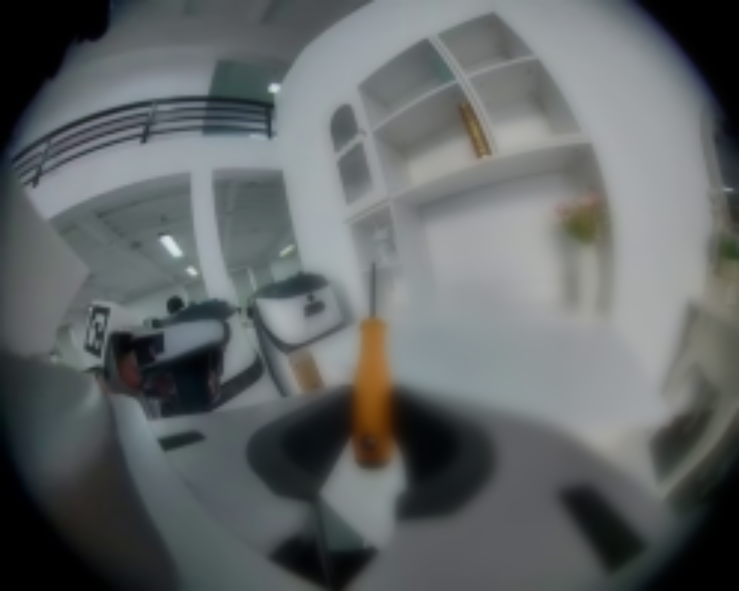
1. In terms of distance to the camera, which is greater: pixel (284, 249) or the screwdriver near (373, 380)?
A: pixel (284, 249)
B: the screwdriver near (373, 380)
A
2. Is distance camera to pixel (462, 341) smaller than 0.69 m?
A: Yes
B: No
A
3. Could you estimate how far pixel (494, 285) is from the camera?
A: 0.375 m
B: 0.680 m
B
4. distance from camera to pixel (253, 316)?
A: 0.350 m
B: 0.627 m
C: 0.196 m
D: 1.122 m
D
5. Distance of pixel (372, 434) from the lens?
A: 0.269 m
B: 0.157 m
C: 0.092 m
C
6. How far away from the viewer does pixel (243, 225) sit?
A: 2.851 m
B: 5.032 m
A
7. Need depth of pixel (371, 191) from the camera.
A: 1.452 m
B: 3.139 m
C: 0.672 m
C
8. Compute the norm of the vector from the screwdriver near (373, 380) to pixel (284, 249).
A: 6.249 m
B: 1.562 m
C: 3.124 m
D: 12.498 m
A
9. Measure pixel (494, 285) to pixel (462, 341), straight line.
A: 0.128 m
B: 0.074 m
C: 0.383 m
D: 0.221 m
C
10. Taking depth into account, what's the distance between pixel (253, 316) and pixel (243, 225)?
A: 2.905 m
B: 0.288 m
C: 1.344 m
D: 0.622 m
A
